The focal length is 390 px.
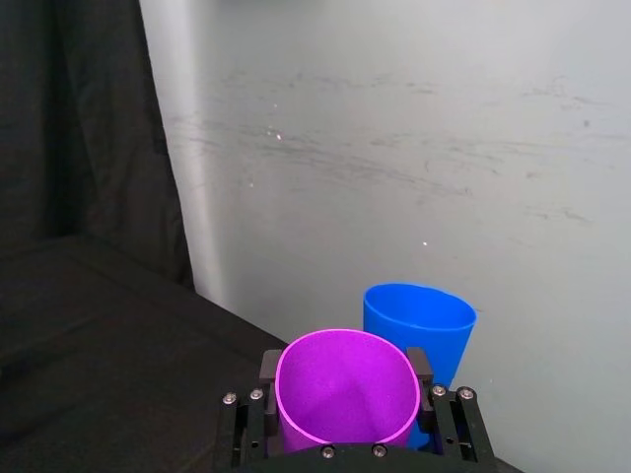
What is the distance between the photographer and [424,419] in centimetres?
14.0

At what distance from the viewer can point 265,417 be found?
0.135 m

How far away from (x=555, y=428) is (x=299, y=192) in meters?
0.593

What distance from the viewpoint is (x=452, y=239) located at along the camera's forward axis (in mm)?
611

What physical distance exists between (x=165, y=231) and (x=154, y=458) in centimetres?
65.2

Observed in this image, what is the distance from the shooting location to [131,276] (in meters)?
0.612

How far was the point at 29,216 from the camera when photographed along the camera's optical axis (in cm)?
70.8

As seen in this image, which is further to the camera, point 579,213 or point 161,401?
point 579,213

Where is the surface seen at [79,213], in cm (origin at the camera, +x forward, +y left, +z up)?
(79.4, 48.5, 4.9)

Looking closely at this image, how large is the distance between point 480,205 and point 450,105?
0.493ft

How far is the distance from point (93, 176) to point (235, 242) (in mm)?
339

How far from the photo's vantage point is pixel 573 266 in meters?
0.518

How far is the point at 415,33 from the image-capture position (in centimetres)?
54.9

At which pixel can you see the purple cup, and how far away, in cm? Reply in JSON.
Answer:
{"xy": [345, 389], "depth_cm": 17.0}

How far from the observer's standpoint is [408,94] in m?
0.581

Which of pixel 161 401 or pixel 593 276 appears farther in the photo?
pixel 593 276

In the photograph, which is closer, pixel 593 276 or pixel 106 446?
pixel 106 446

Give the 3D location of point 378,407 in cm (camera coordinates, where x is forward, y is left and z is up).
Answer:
(16.5, -2.7, -7.3)
